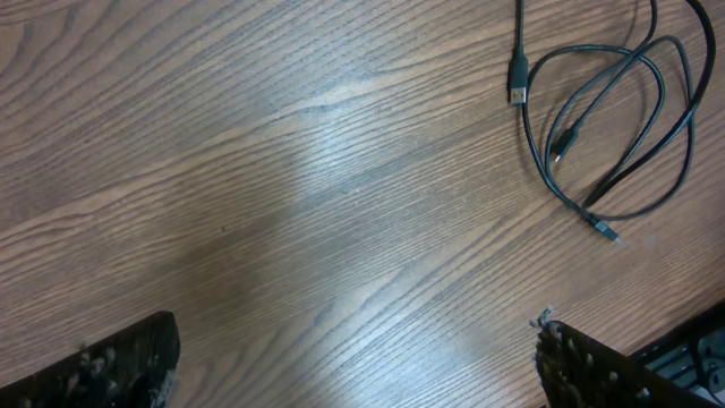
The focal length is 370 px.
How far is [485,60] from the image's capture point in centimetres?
31.9

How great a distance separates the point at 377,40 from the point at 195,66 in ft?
0.471

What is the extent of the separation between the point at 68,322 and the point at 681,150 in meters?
0.577

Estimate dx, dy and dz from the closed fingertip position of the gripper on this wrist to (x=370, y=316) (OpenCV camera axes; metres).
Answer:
(0.007, 0.066, 0.233)

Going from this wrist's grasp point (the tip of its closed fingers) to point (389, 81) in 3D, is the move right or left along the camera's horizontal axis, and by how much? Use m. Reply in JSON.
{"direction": "right", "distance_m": 0.022}

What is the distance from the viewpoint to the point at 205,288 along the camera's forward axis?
11.73 inches

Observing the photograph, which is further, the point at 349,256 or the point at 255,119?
the point at 349,256

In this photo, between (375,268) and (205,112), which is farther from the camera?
(375,268)

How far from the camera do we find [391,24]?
11.82 inches

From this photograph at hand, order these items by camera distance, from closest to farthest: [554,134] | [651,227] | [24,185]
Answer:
1. [24,185]
2. [554,134]
3. [651,227]

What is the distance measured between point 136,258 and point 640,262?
1.555ft

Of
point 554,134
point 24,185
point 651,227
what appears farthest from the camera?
point 651,227

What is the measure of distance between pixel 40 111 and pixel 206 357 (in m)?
0.223

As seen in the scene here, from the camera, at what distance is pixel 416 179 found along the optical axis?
320 mm

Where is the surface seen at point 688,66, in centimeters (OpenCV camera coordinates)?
(31.4, -13.4, 35.4)

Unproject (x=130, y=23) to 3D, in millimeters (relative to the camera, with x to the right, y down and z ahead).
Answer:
(-170, -132, 265)

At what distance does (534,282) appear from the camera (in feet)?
1.169

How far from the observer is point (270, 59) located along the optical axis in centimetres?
28.6

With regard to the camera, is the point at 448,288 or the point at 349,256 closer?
the point at 349,256

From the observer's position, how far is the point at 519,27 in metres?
0.318

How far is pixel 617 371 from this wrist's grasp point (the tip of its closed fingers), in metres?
0.056

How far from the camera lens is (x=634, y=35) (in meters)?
0.344

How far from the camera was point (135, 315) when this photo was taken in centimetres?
29.0

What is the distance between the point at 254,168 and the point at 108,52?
131 millimetres

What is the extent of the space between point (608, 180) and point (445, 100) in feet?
0.612

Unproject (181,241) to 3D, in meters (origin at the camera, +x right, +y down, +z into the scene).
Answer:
(-0.144, 0.030, 0.290)

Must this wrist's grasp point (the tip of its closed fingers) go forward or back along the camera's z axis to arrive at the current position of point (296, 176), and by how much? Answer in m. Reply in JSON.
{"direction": "forward", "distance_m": 0.205}
